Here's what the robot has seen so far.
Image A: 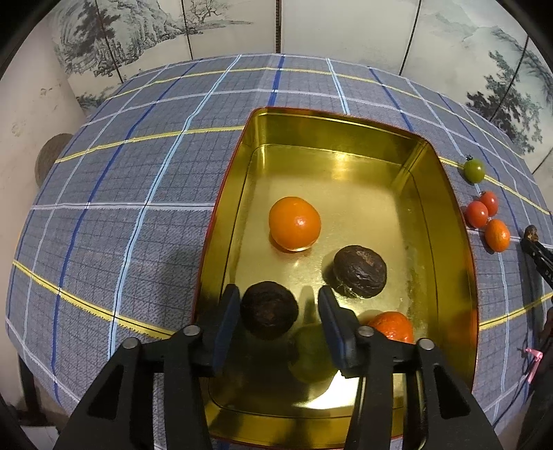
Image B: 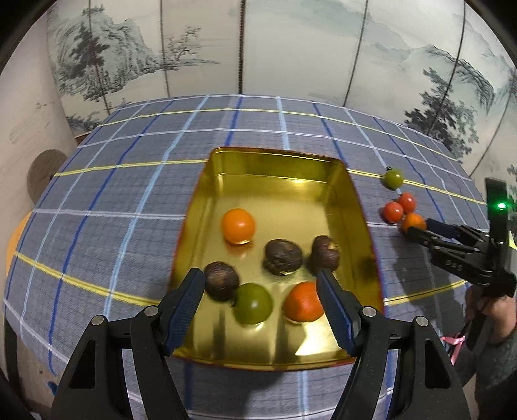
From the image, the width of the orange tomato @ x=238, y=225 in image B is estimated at 3.6 centimeters.
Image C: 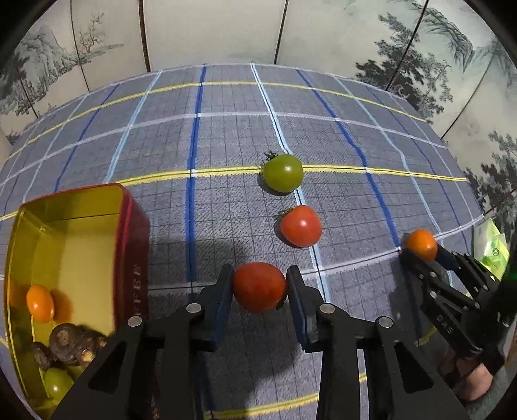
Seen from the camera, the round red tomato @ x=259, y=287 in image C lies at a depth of 9.8 centimeters.
